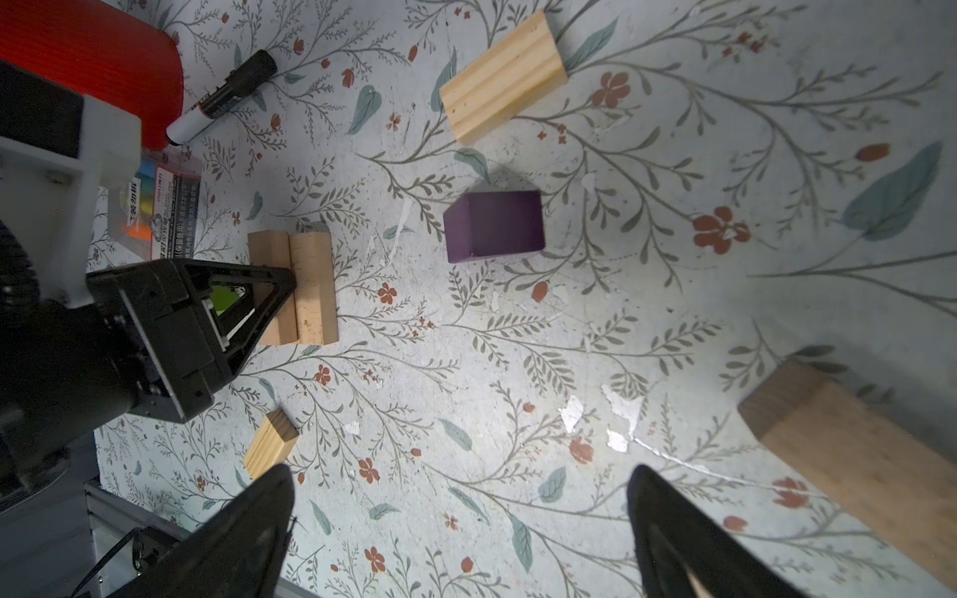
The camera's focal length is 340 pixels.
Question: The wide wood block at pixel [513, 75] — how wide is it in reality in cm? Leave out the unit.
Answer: 3.2

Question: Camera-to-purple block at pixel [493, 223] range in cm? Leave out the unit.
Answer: 16.5

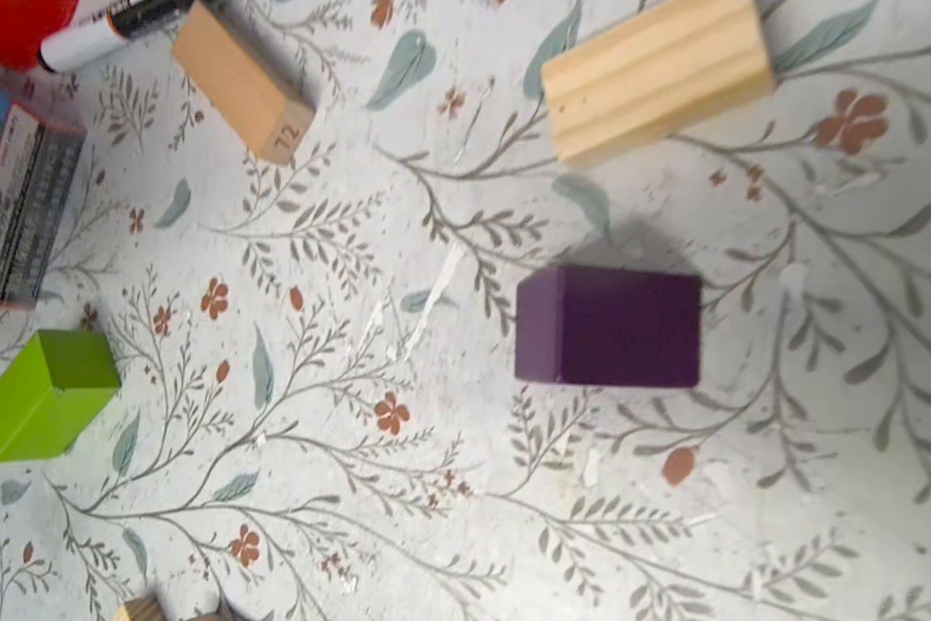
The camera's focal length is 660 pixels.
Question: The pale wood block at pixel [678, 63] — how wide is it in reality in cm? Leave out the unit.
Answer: 3.1

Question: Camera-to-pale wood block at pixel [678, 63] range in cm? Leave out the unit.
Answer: 17.5

